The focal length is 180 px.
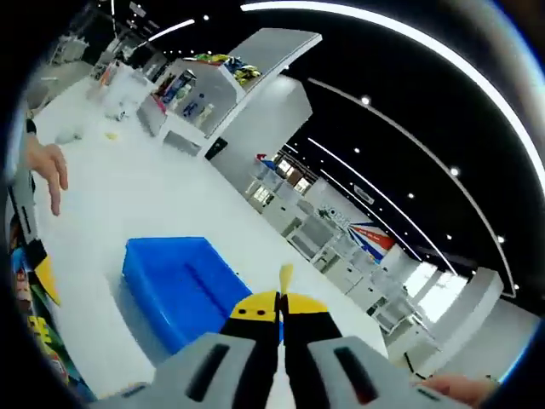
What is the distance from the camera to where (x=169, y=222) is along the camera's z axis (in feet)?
1.229

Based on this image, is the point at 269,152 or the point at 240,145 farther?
the point at 269,152

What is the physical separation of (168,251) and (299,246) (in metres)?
2.169

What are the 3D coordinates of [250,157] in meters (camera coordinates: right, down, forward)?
(-0.521, -0.796, 2.894)

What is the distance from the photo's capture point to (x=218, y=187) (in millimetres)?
904

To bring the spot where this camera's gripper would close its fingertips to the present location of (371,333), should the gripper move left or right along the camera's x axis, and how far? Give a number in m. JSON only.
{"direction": "right", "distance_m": 0.399}

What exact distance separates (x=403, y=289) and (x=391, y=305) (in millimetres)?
271

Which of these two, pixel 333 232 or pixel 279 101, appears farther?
pixel 279 101

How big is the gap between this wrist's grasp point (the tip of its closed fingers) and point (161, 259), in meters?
0.235

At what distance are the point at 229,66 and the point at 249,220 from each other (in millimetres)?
907

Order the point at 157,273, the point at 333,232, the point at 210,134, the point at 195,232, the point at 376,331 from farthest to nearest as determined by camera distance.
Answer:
the point at 333,232 → the point at 210,134 → the point at 376,331 → the point at 195,232 → the point at 157,273

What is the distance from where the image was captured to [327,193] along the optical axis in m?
5.110

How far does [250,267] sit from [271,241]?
1.040 feet

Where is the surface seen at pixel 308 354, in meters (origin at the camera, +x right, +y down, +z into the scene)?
(0.009, 0.053, 0.046)

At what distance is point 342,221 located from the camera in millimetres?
4971

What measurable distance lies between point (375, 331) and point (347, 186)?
4745 mm

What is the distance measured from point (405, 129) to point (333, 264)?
7.261 feet

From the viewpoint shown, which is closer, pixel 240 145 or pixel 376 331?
pixel 376 331

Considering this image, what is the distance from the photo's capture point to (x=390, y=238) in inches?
186.27

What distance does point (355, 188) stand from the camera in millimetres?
4902

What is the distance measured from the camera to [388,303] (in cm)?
182.0

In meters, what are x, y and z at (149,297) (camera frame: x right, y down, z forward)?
(-0.146, 0.102, 0.137)

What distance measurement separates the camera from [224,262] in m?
0.294

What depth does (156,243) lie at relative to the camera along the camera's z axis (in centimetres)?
20.6

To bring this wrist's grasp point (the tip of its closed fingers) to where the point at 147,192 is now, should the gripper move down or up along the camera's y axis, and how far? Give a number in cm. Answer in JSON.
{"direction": "up", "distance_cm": 8.7}

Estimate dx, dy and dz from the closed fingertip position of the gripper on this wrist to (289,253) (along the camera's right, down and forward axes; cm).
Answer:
(2.2, 17.5, 70.0)

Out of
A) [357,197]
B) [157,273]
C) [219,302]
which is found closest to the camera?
[157,273]
